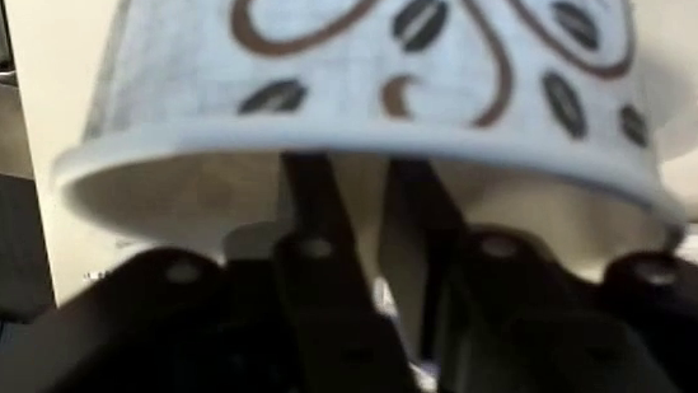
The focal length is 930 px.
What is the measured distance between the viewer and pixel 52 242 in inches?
30.90

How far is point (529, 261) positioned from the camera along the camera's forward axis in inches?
5.23

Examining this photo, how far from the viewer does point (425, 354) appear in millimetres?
147

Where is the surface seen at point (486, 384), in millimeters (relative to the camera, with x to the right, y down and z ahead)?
(16, 23, 120)

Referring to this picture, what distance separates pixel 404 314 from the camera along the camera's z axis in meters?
0.15

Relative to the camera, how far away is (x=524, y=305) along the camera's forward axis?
0.387ft

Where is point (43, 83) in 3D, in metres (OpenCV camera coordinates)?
(-0.145, -0.053, 0.427)

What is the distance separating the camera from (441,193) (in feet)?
0.50

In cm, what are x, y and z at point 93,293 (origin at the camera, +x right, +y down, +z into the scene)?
(-3.2, 1.2, 11.4)

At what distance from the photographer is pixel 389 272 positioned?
0.17m

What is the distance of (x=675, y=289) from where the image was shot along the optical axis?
0.414ft

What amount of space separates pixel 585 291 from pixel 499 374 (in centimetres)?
2.6

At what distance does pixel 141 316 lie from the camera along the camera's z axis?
110 mm
